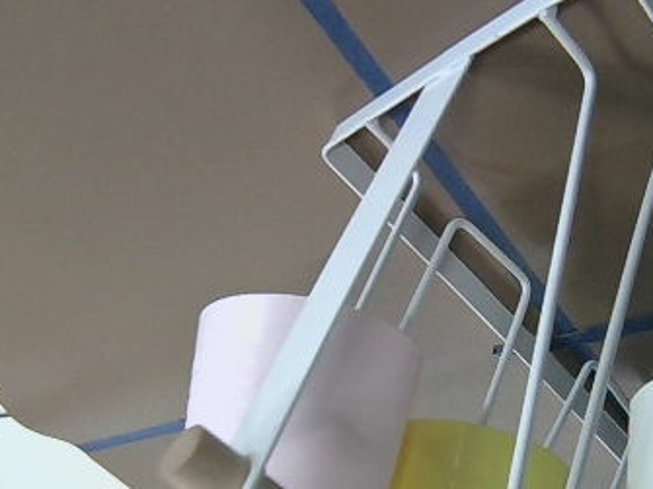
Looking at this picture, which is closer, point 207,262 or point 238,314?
point 238,314

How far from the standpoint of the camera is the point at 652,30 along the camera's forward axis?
0.878ft

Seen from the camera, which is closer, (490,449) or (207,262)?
(490,449)

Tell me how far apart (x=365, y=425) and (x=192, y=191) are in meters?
0.175

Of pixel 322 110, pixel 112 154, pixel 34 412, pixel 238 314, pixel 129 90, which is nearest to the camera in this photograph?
pixel 238 314

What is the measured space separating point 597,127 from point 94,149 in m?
0.218

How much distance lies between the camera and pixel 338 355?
25.9 centimetres

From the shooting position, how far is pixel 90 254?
1.529ft

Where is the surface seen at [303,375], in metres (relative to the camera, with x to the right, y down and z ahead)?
(-0.005, 0.030, 0.208)

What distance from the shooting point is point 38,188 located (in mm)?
444

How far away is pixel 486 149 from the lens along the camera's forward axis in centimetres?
32.4

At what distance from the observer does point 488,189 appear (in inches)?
13.22

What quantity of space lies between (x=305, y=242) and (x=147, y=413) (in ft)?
0.726

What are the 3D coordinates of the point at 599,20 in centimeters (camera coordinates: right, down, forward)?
(8.2, -6.7, 27.3)

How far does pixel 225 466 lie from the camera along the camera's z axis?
0.188m

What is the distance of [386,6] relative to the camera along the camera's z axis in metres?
0.300

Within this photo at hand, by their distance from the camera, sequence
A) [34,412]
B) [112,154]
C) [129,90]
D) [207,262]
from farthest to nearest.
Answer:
[34,412]
[207,262]
[112,154]
[129,90]

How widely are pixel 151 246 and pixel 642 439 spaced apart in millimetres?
268

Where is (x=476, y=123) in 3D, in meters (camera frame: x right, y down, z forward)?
(0.052, -0.042, 0.317)

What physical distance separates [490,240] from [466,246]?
0.65 inches

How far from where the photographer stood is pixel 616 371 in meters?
0.375

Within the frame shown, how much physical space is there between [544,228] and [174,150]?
15.6 cm

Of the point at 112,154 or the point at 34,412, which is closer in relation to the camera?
the point at 112,154
